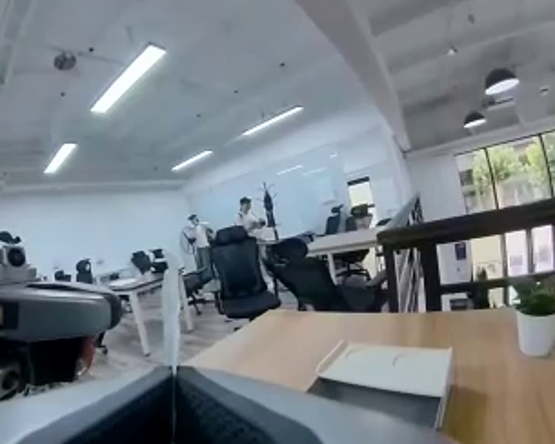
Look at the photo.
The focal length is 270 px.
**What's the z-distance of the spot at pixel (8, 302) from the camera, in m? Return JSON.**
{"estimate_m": 0.11}

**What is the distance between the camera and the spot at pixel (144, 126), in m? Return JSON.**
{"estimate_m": 5.02}

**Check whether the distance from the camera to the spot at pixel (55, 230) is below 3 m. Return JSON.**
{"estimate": false}

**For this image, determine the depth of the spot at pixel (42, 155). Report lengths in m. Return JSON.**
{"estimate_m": 3.84}

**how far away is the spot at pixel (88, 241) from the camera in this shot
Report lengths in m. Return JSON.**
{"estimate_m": 4.55}

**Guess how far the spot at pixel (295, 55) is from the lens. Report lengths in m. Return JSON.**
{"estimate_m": 4.51}

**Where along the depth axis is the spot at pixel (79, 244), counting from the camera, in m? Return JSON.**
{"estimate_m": 4.39}

